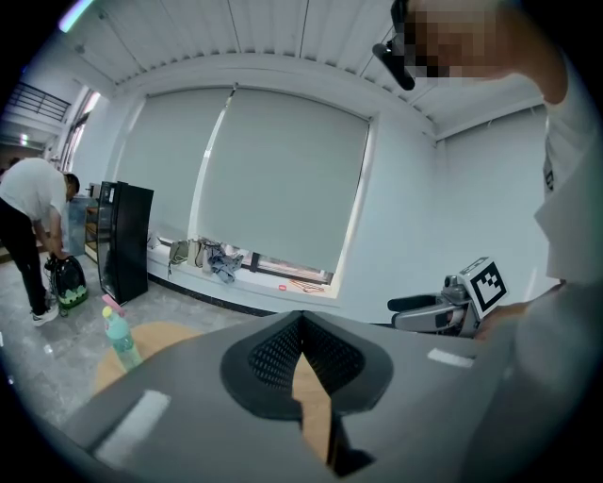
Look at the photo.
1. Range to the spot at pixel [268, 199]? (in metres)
Maybe 1.444 metres.
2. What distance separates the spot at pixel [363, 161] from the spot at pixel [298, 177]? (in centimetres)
I'd say 79.7 centimetres.
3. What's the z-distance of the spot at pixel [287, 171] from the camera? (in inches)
I'd say 55.7 inches.
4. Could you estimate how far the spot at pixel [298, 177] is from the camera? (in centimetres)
Around 143.4 centimetres.
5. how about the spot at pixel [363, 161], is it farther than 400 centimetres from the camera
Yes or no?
no
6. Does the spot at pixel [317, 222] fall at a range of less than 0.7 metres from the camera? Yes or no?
no
